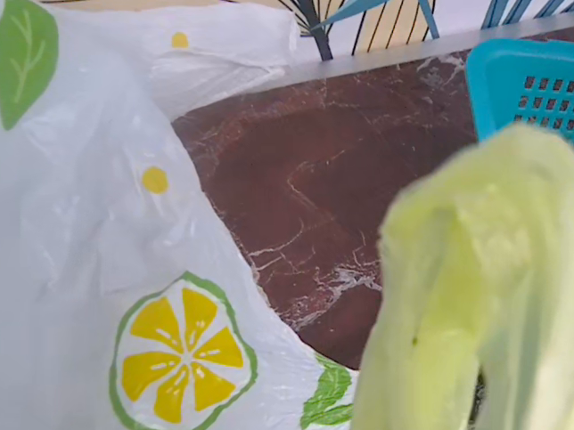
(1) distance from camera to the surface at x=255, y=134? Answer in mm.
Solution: Roughly 480 millimeters.
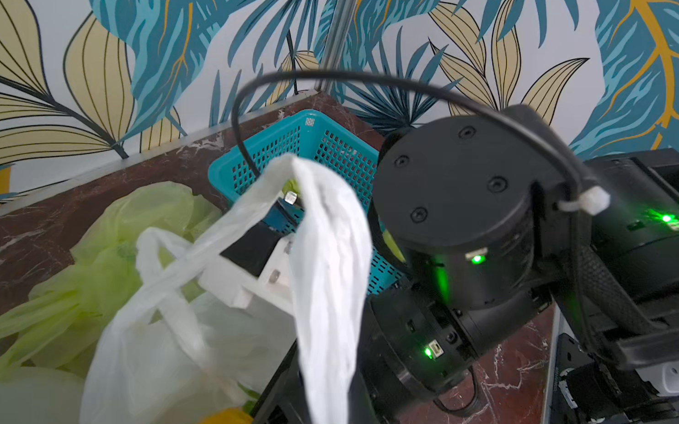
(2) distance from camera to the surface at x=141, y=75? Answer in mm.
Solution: Roughly 461 millimeters.
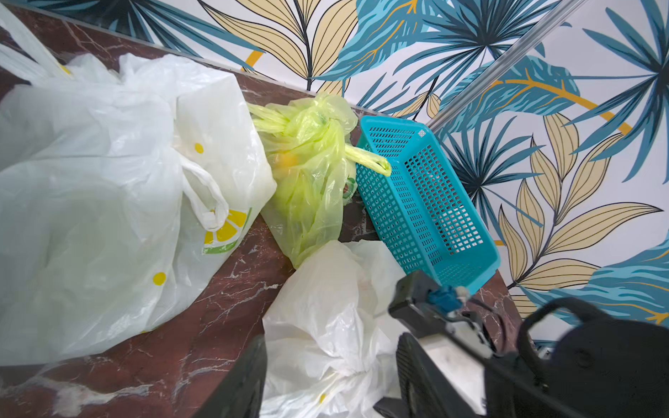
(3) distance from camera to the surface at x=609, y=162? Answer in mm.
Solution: Roughly 572 millimeters.
